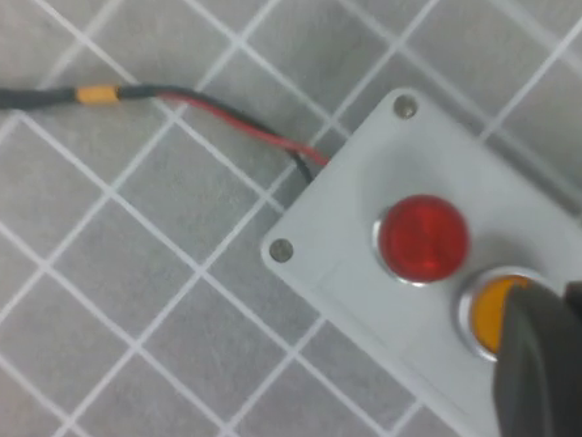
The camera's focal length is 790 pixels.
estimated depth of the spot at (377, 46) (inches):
12
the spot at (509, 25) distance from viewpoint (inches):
12
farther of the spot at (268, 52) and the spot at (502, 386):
spot at (268, 52)
